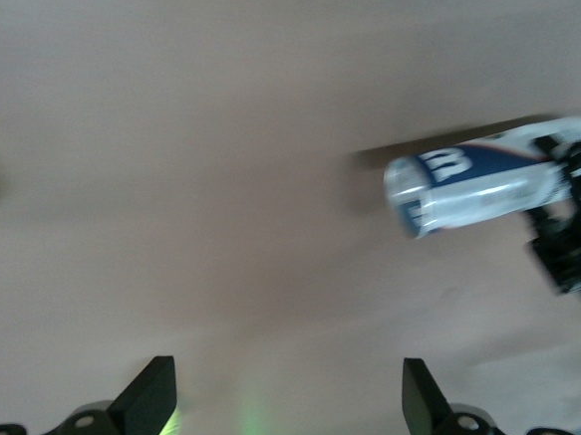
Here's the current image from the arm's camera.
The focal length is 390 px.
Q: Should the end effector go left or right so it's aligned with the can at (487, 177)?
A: right
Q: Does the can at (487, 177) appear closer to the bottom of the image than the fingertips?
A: no
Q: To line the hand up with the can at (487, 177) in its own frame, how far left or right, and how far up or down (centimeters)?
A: 15.9 right and 9.6 up
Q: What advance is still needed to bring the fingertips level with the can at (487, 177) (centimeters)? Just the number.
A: 17.3
